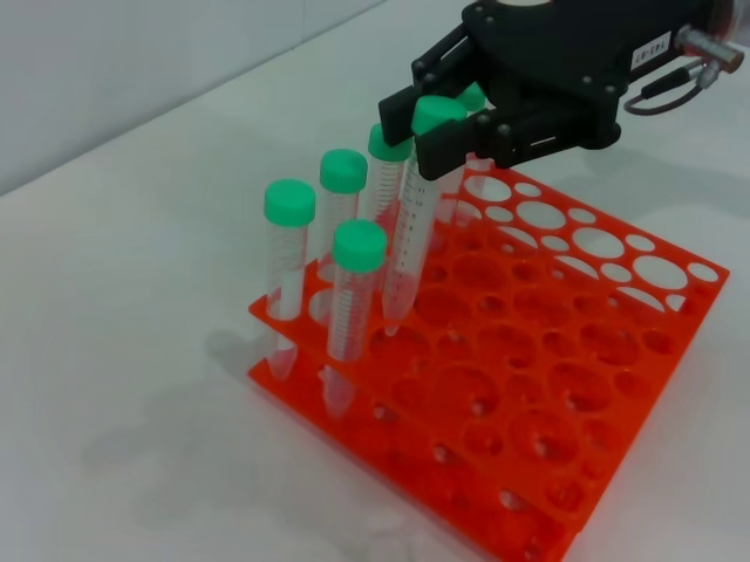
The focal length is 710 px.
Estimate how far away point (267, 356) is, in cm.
34.0
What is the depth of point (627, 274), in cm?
41.2
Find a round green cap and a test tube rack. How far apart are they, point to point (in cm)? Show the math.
Round green cap: pixel (360, 240), depth ≈ 26.4 cm
Test tube rack: pixel (504, 406), depth ≈ 29.9 cm
Offset across the image ≈ 9.0 cm
Depth offset = 29.9 - 26.4 = 3.5 cm
Total distance = sqrt(offset across the image^2 + depth offset^2) = sqrt(9.0^2 + 3.5^2) = 9.7 cm
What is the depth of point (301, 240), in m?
0.29
